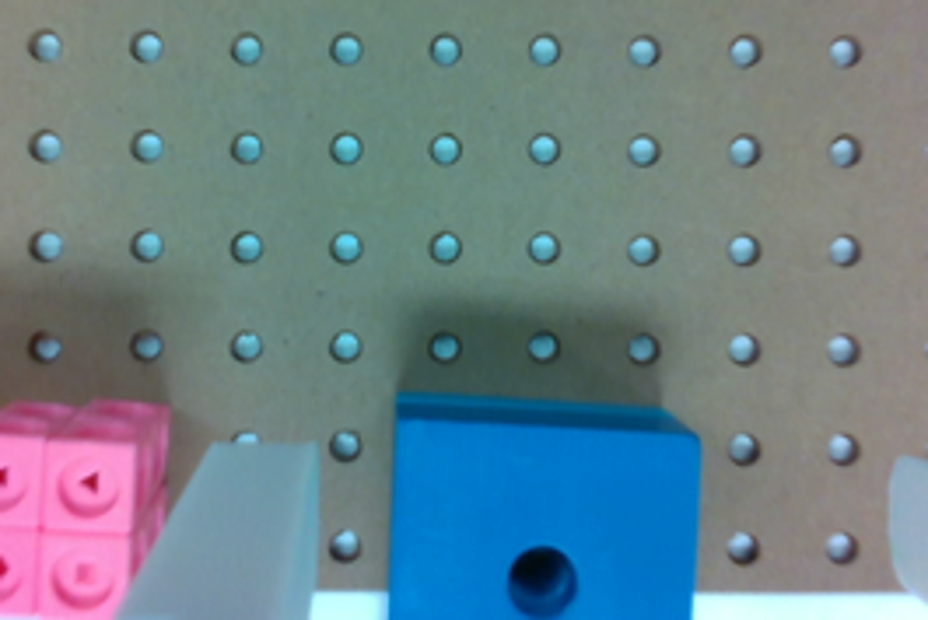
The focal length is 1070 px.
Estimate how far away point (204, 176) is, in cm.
26.7
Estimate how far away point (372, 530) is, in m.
0.27
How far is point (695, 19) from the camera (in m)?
0.27
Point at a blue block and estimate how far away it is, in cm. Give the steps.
Location: (537, 506)
Opposite edges: (392, 505), (693, 516)
Apparent size = √((693 − 392)² + (516 − 505)²) = 301 px
Real size ≈ 6.6 cm
Distance = focal length × real size ÷ apparent size = 1070 × 6.6 ÷ 301 = 23.5 cm
